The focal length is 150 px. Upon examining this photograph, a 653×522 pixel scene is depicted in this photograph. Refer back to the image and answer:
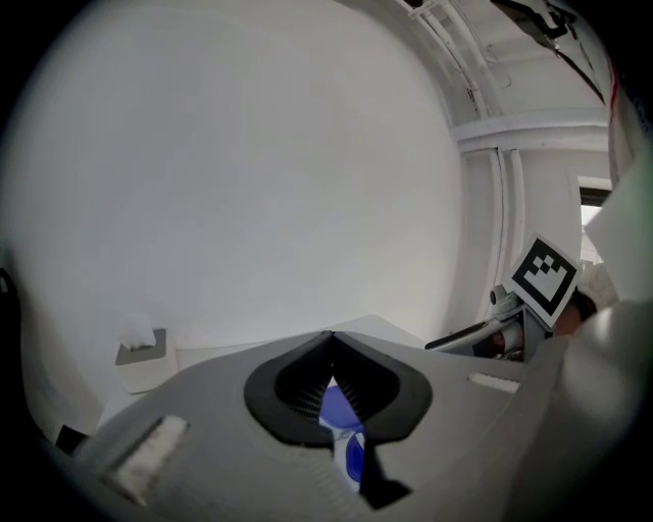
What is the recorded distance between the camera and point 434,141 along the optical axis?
69.0cm

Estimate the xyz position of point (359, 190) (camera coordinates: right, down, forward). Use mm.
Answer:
(98, -210, 456)

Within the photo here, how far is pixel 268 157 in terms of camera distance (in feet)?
1.02

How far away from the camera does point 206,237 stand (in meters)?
0.28

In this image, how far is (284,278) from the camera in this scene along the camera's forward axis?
1.252ft

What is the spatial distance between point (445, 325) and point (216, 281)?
1.79 meters

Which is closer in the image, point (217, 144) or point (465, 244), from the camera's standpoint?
point (217, 144)

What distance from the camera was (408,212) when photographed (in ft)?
1.98

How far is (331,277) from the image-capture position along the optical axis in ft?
1.49

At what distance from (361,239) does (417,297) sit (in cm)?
55.4

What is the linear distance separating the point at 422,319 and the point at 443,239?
540 mm

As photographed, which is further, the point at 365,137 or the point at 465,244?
the point at 465,244

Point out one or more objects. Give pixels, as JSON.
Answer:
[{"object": "blue pack", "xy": [337, 408]}]

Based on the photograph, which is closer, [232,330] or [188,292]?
[188,292]

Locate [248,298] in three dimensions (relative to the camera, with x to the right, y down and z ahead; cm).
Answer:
(-19.5, 10.1, 34.2)

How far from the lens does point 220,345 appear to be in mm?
316

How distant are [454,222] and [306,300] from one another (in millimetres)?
1192

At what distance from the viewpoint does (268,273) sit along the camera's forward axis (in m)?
0.36
